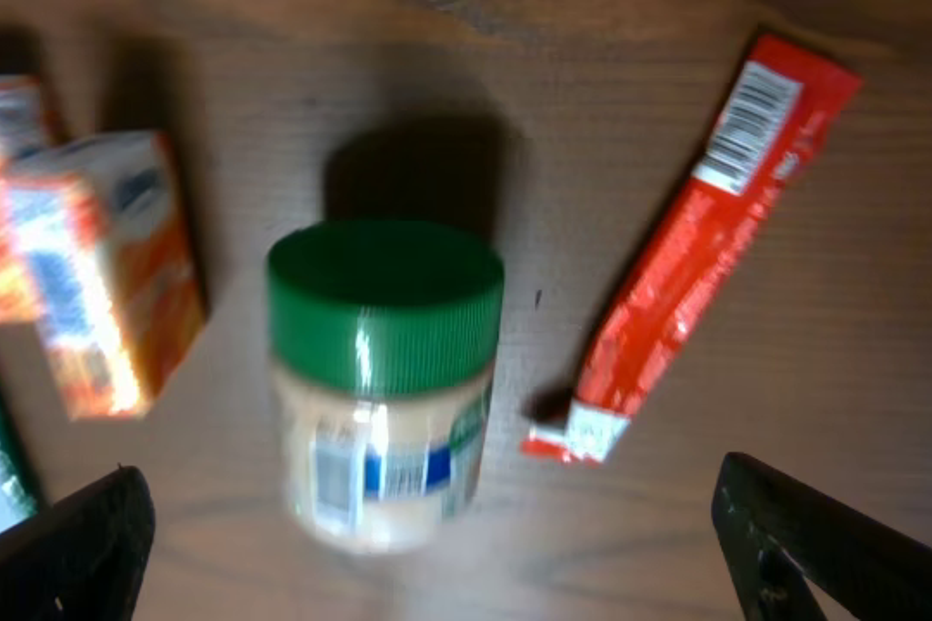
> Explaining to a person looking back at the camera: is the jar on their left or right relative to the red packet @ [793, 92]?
Right.
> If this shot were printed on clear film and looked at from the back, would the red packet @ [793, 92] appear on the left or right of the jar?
Left.
